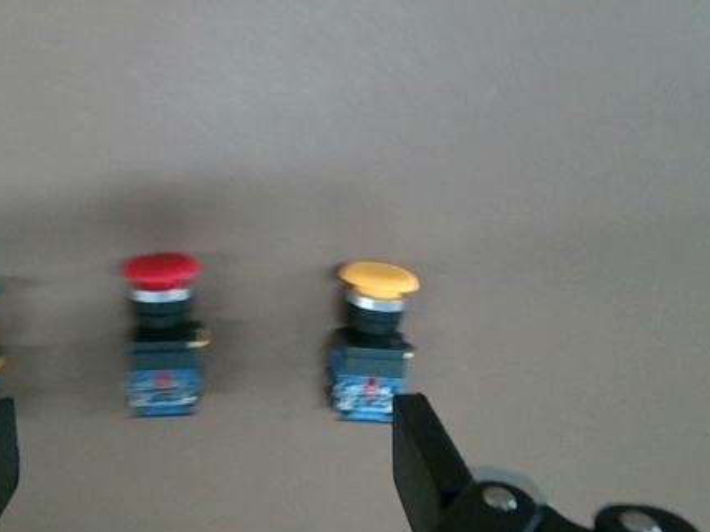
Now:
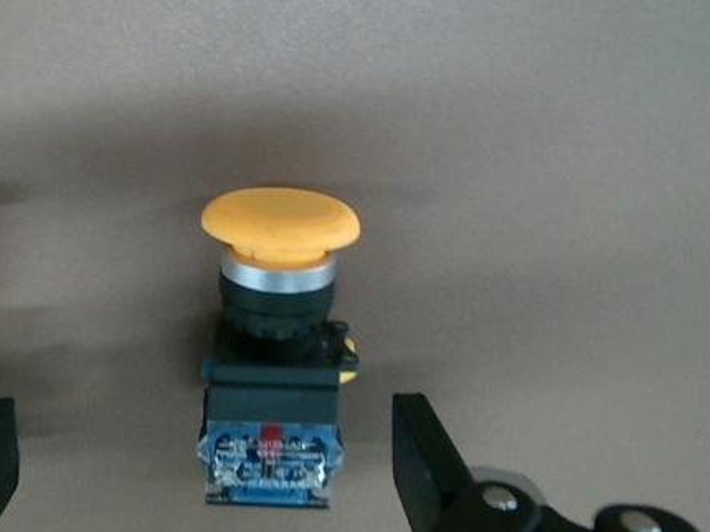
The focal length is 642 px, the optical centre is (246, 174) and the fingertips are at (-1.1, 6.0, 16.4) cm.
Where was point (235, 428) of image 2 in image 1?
[354, 379]
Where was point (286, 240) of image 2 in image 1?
[385, 286]
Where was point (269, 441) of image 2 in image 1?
[371, 386]
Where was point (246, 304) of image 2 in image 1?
[362, 317]
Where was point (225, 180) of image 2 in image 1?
[345, 254]
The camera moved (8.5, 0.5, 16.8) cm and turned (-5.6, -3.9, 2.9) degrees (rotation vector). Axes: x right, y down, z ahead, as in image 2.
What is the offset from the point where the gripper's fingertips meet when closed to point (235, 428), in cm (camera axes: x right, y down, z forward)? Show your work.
In image 1: (354, 379)
Lens distortion: small
Corrected for the turn = (354, 379) rotated by (5.6, 3.9, -2.9) degrees = (405, 307)
Shift in x = 405 − 235 = 170 px
Pixels from centre = 405 − 246 = 159 px
Depth = (focal length × move right − pixels from centre × move ahead) / shift = (642 × 8.5 − 159 × 16.8) / 170 = (5457 − 2671.2) / 170 = 2785.8 / 170 = 16.4 cm
Right of the camera = (x − centre x) × depth / focal length = (235 − 246) × 16.4 / 642 = -0.3 cm
Down from the camera = (y − centre y) × depth / focal length = (428 − 174) × 16.4 / 642 = 6.5 cm
From the fingertips = (right, down, depth) − fingertips = (-0.3, 6.5, 16.4) − (-1.1, 6.0, 16.4) = (0.8, 0.5, 0.0) cm
Between the fingers? yes
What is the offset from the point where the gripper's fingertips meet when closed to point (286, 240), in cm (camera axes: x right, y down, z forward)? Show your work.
In image 1: (385, 286)
Lens distortion: small
Corrected for the turn = (385, 286) rotated by (5.6, 3.9, -2.9) degrees = (434, 215)
Shift in x = 434 − 286 = 148 px
Pixels from centre = 434 − 246 = 188 px
Depth = (focal length × move right − pixels from centre × move ahead) / shift = (642 × 8.5 − 188 × 16.8) / 148 = (5457 − 3158.4) / 148 = 2298.6 / 148 = 15.5 cm
Right of the camera = (x − centre x) × depth / focal length = (286 − 246) × 15.5 / 642 = 1.0 cm
Down from the camera = (y − centre y) × depth / focal length = (240 − 174) × 15.5 / 642 = 1.6 cm
From the fingertips = (right, down, depth) − fingertips = (1.0, 1.6, 15.5) − (-1.1, 6.0, 16.4) = (2.1, -4.4, -0.9) cm
Between the fingers? no
